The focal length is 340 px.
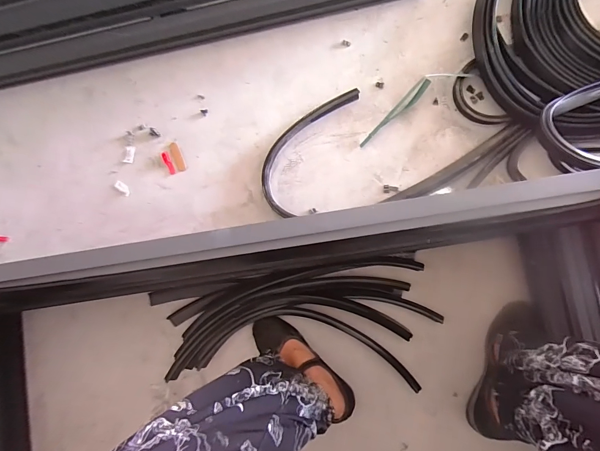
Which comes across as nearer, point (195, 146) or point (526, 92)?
point (526, 92)

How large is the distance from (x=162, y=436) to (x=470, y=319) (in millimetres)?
594

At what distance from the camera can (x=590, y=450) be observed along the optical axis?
0.318 meters

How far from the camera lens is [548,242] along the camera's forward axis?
1.817ft

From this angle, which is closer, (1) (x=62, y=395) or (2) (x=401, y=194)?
(2) (x=401, y=194)

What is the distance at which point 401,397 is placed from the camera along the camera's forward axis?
68.1 cm

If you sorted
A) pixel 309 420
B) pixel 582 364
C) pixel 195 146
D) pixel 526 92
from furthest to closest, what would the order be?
pixel 195 146 > pixel 526 92 > pixel 309 420 > pixel 582 364

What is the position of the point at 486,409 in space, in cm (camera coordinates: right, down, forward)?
(32.1, 31.4, 56.5)

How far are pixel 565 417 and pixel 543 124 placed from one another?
1.546ft

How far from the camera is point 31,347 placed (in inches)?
31.42

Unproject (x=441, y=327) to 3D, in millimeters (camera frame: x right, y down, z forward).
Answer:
(293, 210, 681)

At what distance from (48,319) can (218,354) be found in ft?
1.287

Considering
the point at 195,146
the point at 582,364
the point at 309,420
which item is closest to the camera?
the point at 582,364

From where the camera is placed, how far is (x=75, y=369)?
80.2 centimetres

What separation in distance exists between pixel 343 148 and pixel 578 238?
0.450 m

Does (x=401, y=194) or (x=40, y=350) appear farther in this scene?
(x=40, y=350)

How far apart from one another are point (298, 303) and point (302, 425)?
25.9 centimetres

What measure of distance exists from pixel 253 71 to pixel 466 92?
47.1 cm

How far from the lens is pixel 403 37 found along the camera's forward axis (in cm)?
72.1

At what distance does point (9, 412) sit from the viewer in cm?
75.9

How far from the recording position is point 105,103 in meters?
0.841

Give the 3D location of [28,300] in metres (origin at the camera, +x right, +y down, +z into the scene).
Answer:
(-0.430, 0.117, 0.557)

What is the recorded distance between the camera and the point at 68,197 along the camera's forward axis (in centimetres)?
79.2
